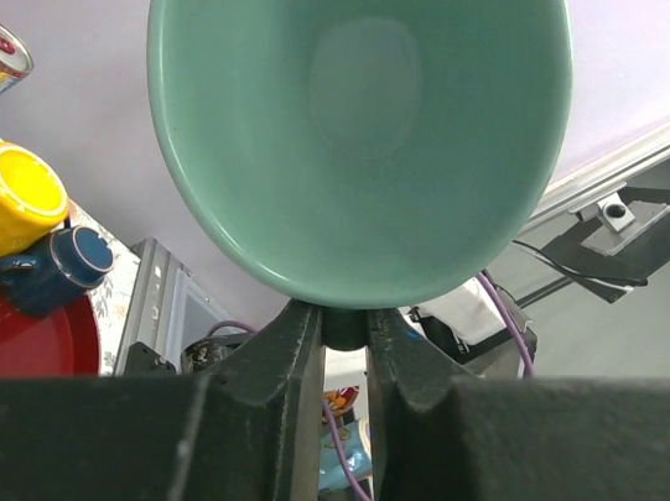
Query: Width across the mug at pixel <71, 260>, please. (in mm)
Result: about 64 mm
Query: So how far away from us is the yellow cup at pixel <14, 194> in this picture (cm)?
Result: about 38.2 cm
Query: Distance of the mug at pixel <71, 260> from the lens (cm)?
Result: about 42.3 cm
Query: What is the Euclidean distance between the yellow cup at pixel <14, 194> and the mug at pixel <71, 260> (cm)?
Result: about 7.2 cm
